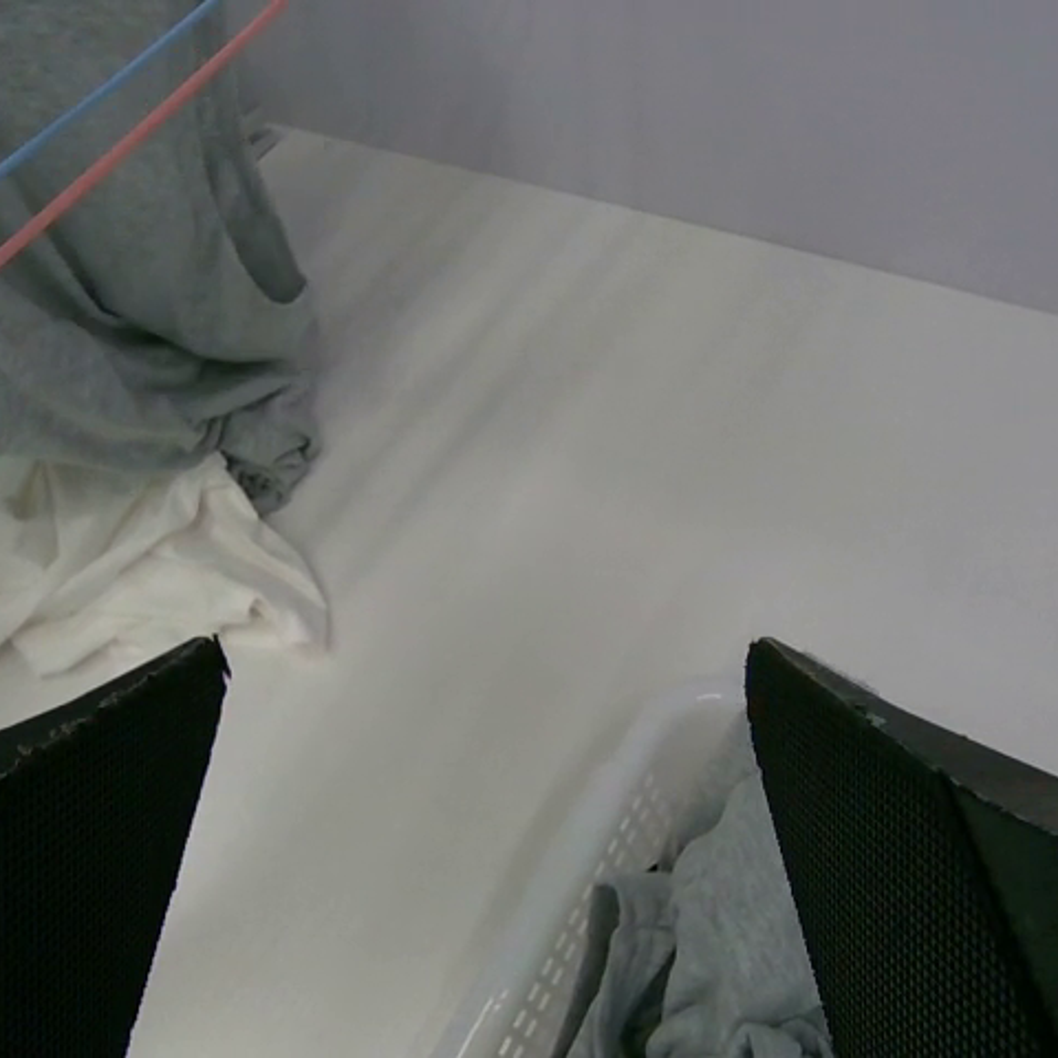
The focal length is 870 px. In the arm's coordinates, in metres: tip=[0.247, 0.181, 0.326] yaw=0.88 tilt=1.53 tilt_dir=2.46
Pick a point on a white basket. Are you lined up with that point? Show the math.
White basket: at (616, 832)
Spot straight below the gripper: (551, 940)
Offset right in the picture ≈ 0.027 m
Offset up in the picture ≈ 0.041 m
Picture right, in the arm's axes = (cos(yaw), sin(yaw)) = (cos(0.88), sin(0.88)) = (0.637, 0.771)
Picture up, in the arm's axes = (-sin(yaw), cos(yaw)) = (-0.771, 0.637)
Move = offset right × picture right + offset up × picture up = 0.027 × (0.637, 0.771) + 0.041 × (-0.771, 0.637) = (-0.014, 0.047) m
New position = tip + move = (0.247, 0.181) + (-0.014, 0.047) = (0.233, 0.228) m
Distance to move = √((-0.014)² + 0.047²) = 0.049 m
Lined up (within 0.02 m)? 0.049 ≥ 0.02, so no
